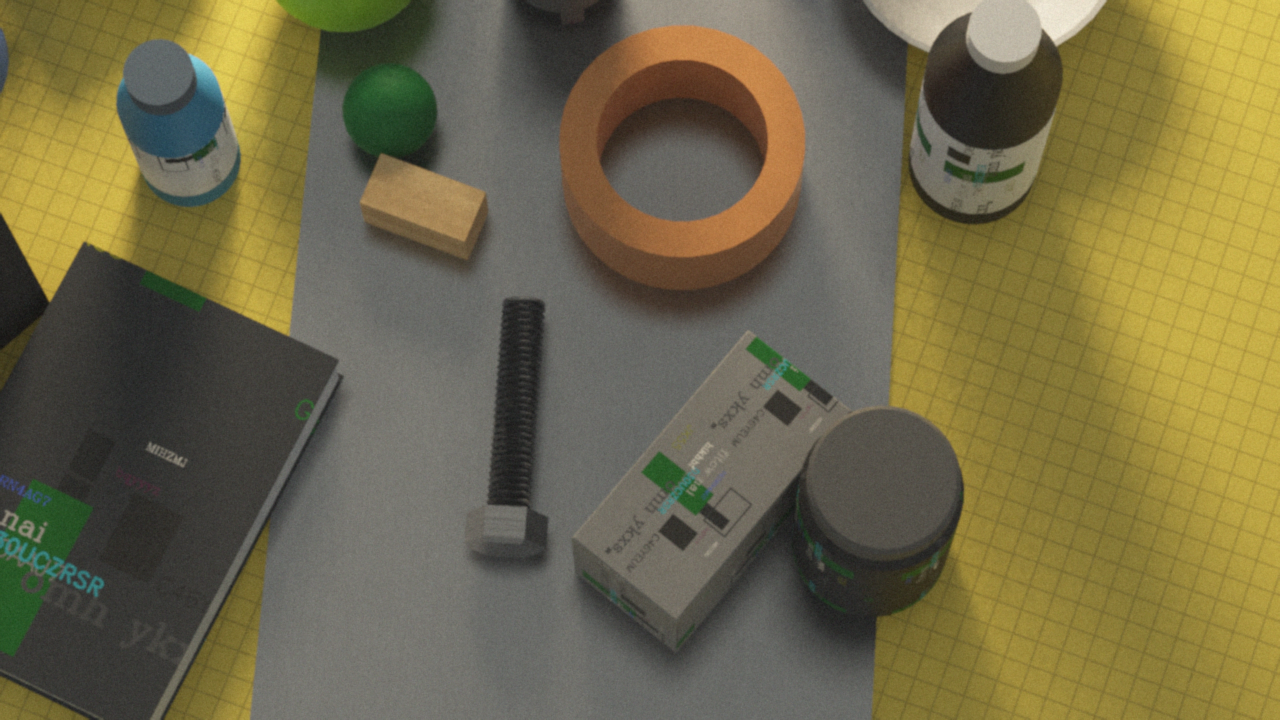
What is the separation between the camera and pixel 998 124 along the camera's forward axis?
153.3 centimetres

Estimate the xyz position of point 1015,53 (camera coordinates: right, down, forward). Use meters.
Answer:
(0.154, -0.126, 1.494)

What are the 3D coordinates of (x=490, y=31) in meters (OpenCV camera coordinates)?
(-0.069, -0.151, 1.676)

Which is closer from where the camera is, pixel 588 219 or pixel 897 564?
pixel 897 564

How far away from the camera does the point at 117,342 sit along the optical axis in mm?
1608

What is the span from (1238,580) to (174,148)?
1.647 ft

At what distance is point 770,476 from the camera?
154.9 cm

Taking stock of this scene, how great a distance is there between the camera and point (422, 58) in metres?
1.673

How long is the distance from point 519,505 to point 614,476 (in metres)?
0.051

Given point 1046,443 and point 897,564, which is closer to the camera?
point 897,564

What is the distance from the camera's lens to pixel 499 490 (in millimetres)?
1592

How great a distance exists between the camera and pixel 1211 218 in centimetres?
165.0

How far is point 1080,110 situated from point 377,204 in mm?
324

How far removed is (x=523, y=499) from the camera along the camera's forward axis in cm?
159.2

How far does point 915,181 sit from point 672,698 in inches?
10.23

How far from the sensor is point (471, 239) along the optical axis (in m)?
1.634

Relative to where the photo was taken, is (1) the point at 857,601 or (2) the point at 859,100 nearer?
(1) the point at 857,601

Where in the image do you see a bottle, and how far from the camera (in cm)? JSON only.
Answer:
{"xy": [984, 112], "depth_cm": 152.9}
